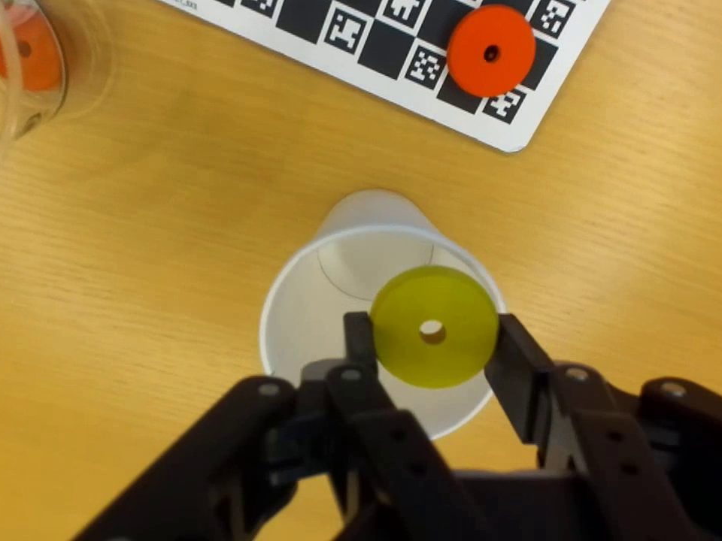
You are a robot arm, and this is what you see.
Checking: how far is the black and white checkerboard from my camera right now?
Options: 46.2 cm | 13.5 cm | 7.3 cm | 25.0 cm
25.0 cm
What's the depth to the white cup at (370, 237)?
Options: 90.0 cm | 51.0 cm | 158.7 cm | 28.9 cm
28.9 cm
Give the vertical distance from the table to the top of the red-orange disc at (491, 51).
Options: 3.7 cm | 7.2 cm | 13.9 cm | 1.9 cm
1.9 cm
